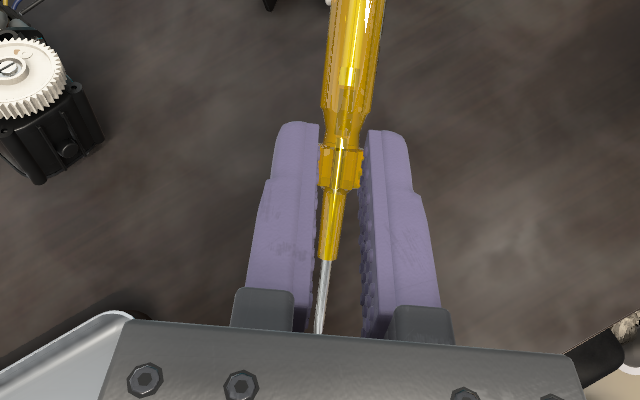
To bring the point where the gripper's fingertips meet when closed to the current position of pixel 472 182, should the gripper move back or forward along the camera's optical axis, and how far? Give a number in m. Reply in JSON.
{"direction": "forward", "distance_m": 0.112}

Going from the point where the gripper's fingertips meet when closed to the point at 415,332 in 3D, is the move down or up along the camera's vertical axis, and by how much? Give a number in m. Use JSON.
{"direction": "down", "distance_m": 0.037}

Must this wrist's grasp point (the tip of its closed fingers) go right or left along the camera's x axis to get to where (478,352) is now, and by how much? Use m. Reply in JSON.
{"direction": "right", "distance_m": 0.019}

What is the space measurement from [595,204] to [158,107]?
24.1 cm

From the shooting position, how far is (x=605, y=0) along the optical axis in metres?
0.25

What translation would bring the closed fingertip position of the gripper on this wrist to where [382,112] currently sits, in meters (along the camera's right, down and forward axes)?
(0.029, -0.034, 0.126)

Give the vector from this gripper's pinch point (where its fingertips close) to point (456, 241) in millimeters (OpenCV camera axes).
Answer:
(64, 35, 106)

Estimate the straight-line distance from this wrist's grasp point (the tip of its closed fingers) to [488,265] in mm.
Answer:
137

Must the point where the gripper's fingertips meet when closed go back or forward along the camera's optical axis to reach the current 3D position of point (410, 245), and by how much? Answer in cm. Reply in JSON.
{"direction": "back", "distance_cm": 3.3}

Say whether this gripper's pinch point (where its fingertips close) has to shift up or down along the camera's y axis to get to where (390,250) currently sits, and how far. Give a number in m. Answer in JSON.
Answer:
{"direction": "down", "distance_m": 0.025}

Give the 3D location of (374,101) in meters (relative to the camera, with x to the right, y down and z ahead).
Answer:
(0.030, -0.054, 0.257)

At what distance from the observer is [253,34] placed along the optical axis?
0.902ft

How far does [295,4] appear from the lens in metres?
0.28

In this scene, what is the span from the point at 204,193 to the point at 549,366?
0.700 feet

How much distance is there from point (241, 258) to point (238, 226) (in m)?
0.02

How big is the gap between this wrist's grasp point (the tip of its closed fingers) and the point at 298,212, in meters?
0.04

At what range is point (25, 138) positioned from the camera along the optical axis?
20.9cm

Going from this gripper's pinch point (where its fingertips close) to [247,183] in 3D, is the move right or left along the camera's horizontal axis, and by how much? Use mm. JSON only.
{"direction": "left", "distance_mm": 45}

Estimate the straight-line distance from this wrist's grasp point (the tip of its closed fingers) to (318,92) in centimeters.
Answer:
14.1

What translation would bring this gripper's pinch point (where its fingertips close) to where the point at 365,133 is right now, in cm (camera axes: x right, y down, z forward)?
(1.9, -2.2, 12.4)
